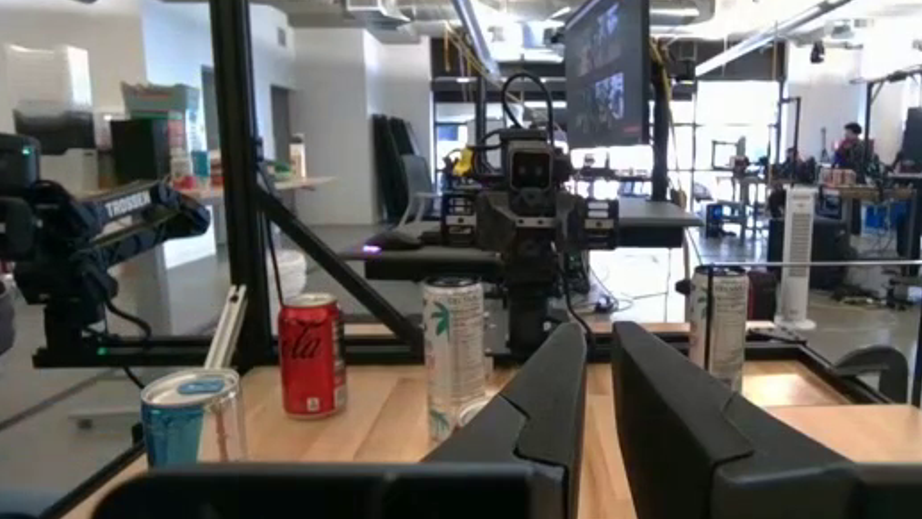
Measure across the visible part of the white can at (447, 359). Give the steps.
Physical size: about 5.4 cm
Endpoints: (427, 360), (484, 358)
Size in pixels = sqrt((484 - 427)^2 + (360 - 358)^2) = 57 px
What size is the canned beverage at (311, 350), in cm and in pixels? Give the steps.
Physical size: about 12.7 cm
Endpoints: (309, 293), (315, 416)
Size in pixels = sqrt((315 - 309)^2 + (416 - 293)^2) = 123 px
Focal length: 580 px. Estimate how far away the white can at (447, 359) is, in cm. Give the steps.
Depth = focal length * physical size / size in pixels = 580 * 5.4 / 57 = 54.9 cm
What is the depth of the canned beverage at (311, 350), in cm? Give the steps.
Depth = focal length * physical size / size in pixels = 580 * 12.7 / 123 = 59.9 cm
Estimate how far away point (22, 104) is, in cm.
196.1
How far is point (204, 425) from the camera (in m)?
0.341
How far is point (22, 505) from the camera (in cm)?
46.0
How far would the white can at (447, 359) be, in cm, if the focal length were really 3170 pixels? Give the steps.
Depth = focal length * physical size / size in pixels = 3170 * 5.4 / 57 = 300.3 cm
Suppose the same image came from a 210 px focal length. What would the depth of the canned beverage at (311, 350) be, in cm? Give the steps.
Depth = focal length * physical size / size in pixels = 210 * 12.7 / 123 = 21.7 cm
